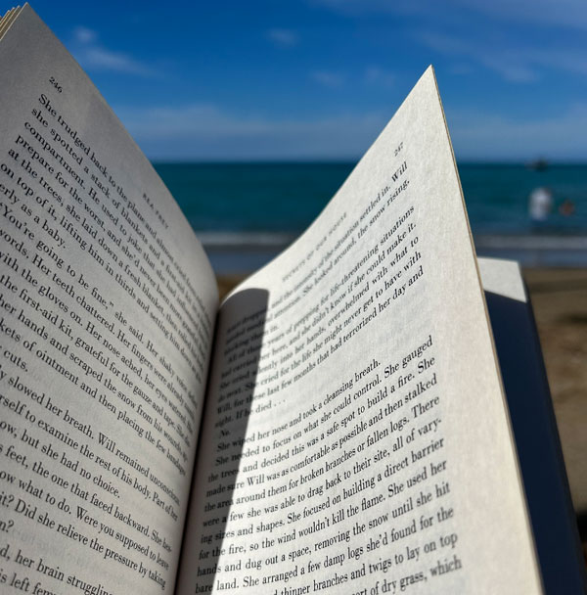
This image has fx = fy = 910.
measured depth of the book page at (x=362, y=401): 251mm
